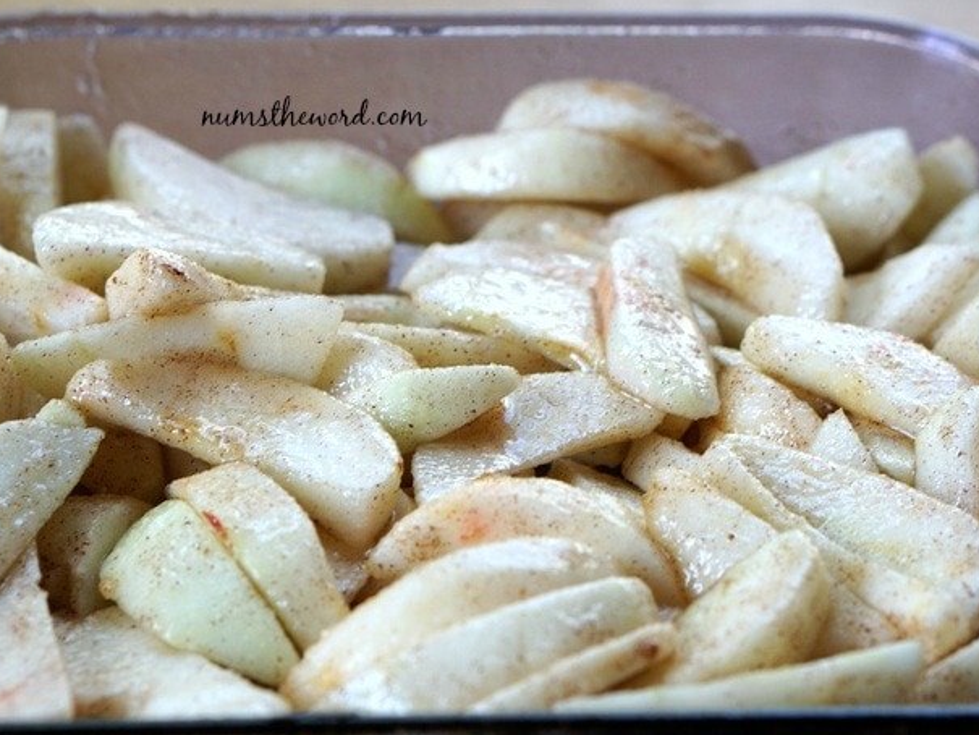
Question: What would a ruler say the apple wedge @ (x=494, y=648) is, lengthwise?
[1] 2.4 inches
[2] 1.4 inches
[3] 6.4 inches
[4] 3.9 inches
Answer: 1

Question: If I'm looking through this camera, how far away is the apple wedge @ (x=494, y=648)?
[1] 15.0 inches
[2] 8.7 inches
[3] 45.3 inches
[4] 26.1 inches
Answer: 1

